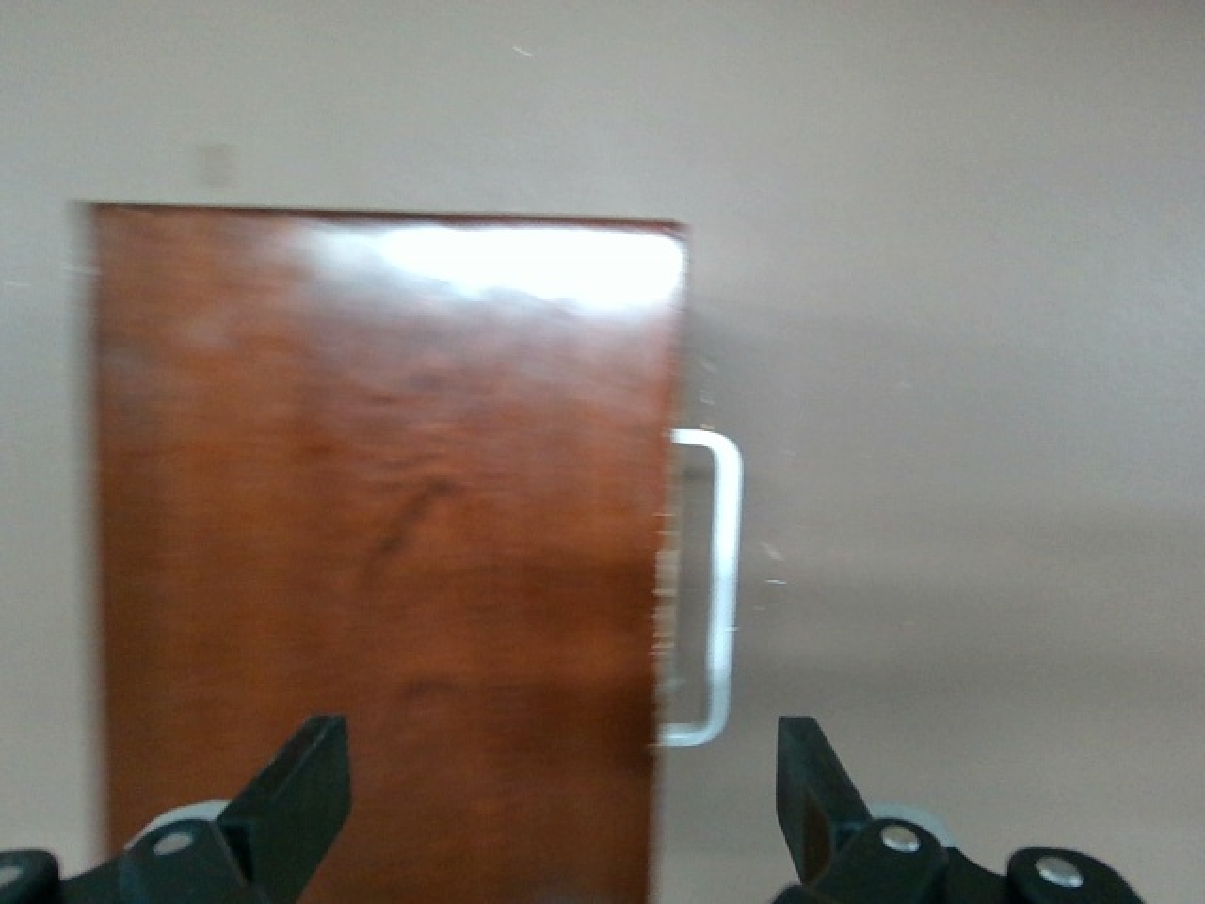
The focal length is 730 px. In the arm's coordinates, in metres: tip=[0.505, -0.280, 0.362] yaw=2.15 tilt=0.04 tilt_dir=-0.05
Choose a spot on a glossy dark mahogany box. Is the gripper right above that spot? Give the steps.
Glossy dark mahogany box: at (379, 548)
Where the gripper would land: (593, 561)
Offset right in the picture: about -0.092 m
Offset up in the picture: about 0.007 m
Picture right, in the arm's axes = (cos(yaw), sin(yaw)) = (cos(2.15), sin(2.15)) = (-0.547, 0.837)
Picture up, in the arm's axes = (-sin(yaw), cos(yaw)) = (-0.837, -0.547)
Move = offset right * picture right + offset up * picture up = -0.092 * (-0.547, 0.837) + 0.007 * (-0.837, -0.547) = (0.044, -0.081) m
New position = tip + move = (0.505, -0.280) + (0.044, -0.081) = (0.549, -0.361) m
Length of the move = sqrt(0.044^2 + (-0.081)^2) = 0.092 m
Lined up (within 0.02 m)? 0.092 >= 0.02, so no
